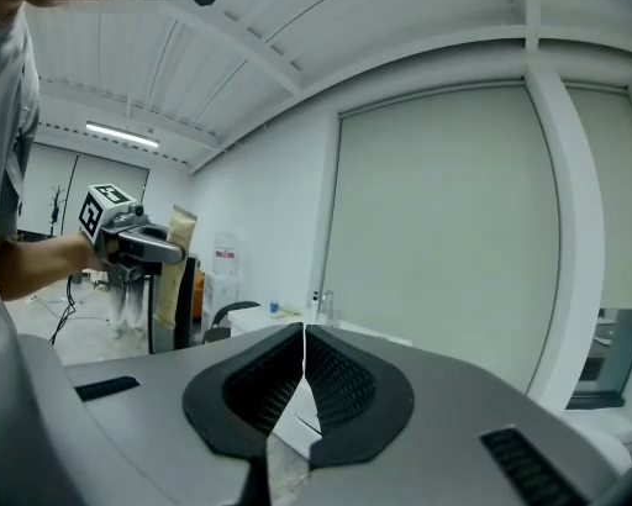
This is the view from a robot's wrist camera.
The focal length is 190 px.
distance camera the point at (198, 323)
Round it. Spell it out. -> seven feet
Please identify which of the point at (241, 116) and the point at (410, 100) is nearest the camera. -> the point at (410, 100)
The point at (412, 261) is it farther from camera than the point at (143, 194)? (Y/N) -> N
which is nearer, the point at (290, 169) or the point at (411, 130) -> the point at (411, 130)
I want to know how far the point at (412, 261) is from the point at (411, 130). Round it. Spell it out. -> three feet
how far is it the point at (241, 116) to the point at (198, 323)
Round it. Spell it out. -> nine feet
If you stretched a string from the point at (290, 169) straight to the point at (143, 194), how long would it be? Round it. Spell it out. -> eleven feet
